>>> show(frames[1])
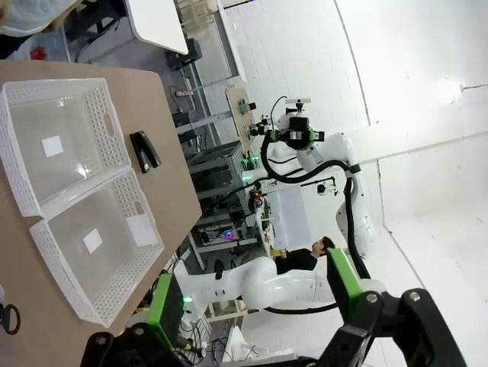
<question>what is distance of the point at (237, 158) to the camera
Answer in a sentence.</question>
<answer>Seen from the camera, the point at (237, 158) lies at a depth of 2.41 meters.</answer>
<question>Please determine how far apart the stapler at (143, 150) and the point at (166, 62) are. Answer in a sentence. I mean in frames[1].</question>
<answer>The Euclidean distance from the stapler at (143, 150) to the point at (166, 62) measures 2.76 meters.</answer>
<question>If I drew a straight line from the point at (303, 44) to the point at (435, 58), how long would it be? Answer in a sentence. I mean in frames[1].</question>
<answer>From the point at (303, 44) to the point at (435, 58) it is 1.86 meters.</answer>
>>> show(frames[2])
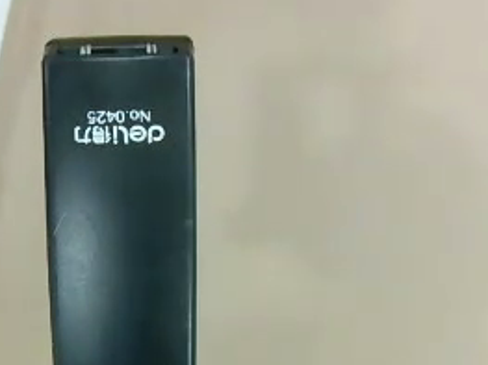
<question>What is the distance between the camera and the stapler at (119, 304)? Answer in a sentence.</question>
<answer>The camera's distance to the stapler at (119, 304) comes out to 0.12 meters.</answer>
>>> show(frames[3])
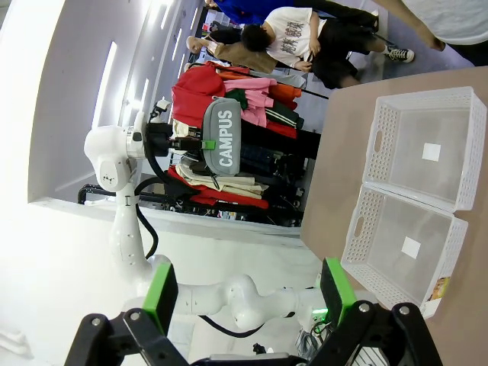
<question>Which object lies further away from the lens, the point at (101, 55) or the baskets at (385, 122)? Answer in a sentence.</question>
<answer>Of the pair the point at (101, 55) and the baskets at (385, 122), the one farther out is the point at (101, 55).</answer>
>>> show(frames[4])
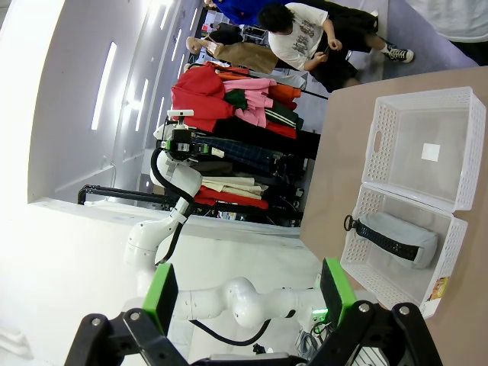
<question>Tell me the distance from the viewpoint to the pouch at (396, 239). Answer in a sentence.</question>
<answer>The pouch at (396, 239) has a depth from the camera of 0.49 meters.</answer>
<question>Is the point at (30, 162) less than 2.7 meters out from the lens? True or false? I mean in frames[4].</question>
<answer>true</answer>
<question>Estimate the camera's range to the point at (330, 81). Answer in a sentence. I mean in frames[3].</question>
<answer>Along the camera's viewing axis, the point at (330, 81) is 1.86 meters out.</answer>
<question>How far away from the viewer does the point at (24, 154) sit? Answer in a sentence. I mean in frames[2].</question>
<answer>The estimated depth of the point at (24, 154) from the camera is 0.50 meters.</answer>
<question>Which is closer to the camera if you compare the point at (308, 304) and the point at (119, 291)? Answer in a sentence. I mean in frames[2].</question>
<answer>Between the point at (308, 304) and the point at (119, 291), the one more in the foreground is the point at (119, 291).</answer>
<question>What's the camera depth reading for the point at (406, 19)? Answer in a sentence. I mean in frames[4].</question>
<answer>The point at (406, 19) sits 1.58 meters from the camera.</answer>
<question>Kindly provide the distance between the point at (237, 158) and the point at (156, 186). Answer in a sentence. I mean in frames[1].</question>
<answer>The point at (237, 158) and the point at (156, 186) are 1.64 meters apart.</answer>
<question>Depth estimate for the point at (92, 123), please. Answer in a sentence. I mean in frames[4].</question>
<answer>Relative to the camera, the point at (92, 123) sits at a depth of 2.75 meters.</answer>
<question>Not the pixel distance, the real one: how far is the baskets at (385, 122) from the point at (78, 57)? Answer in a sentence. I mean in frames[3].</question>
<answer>The baskets at (385, 122) and the point at (78, 57) are 2.52 meters apart.</answer>
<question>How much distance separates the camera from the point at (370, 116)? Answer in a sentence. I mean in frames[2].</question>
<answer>The point at (370, 116) appears at a camera distance of 0.53 meters.</answer>
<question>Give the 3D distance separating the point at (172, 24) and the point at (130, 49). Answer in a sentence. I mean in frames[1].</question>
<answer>The vector from the point at (172, 24) to the point at (130, 49) has a length of 1.42 meters.</answer>
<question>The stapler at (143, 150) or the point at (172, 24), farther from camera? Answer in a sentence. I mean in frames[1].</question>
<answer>Of the stapler at (143, 150) and the point at (172, 24), the one farther from the camera is the point at (172, 24).</answer>
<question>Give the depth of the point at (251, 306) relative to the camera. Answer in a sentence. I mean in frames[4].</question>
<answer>The camera's distance to the point at (251, 306) comes out to 0.86 meters.</answer>
